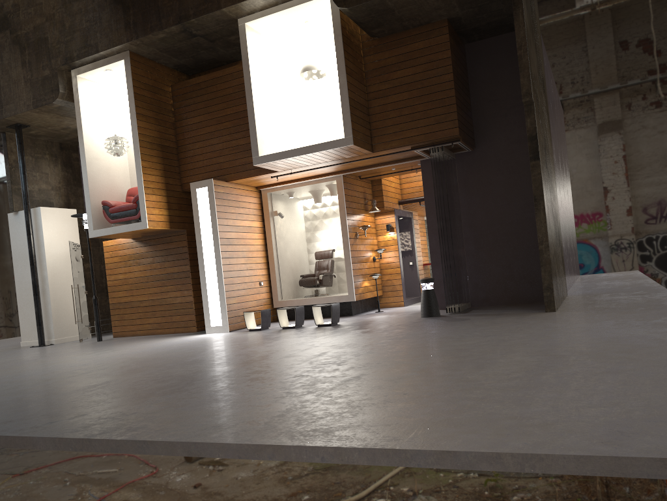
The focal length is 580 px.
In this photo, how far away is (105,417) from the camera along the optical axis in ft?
14.7

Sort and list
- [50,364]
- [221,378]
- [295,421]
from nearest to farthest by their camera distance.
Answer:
[295,421] → [221,378] → [50,364]

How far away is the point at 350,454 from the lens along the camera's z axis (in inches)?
120

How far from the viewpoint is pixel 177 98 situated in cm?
1237

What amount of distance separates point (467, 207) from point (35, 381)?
8014mm

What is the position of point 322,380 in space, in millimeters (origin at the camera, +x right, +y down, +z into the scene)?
(-100, 890, 5078)

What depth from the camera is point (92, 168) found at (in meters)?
12.2

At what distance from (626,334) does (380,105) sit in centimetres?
629

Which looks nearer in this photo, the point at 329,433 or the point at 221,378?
the point at 329,433

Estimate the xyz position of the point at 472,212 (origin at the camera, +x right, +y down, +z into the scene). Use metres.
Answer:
(2.71, -1.29, 11.25)

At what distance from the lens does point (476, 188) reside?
36.7 feet

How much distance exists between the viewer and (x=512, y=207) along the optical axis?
10.9 meters

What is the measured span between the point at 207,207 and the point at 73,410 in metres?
7.17

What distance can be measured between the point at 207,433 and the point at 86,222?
10.5 meters

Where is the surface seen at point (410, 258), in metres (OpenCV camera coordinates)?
(1.98, -0.53, 14.80)

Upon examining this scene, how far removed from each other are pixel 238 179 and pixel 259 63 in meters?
2.30

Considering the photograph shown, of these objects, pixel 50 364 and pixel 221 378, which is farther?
pixel 50 364

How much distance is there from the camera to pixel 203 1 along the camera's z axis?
1026cm

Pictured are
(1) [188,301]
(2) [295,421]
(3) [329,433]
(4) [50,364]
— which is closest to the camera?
(3) [329,433]

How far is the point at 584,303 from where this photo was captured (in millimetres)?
9649

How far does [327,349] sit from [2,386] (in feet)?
13.0

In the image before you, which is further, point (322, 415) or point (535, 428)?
point (322, 415)

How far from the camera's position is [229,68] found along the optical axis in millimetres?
11779
